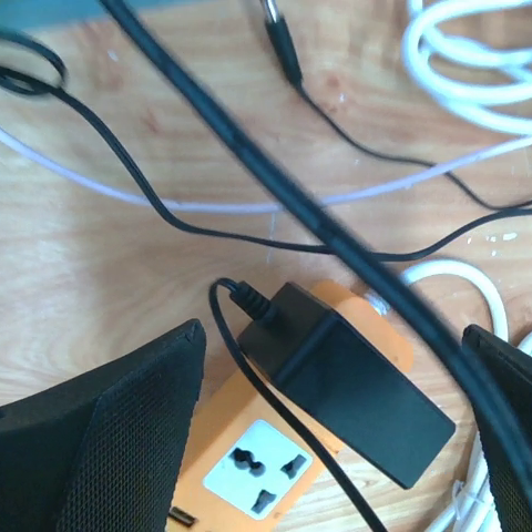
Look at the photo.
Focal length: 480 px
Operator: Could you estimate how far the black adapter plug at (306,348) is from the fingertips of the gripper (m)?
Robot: That's about 0.010 m.
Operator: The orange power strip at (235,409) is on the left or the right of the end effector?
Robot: Left, that's it.
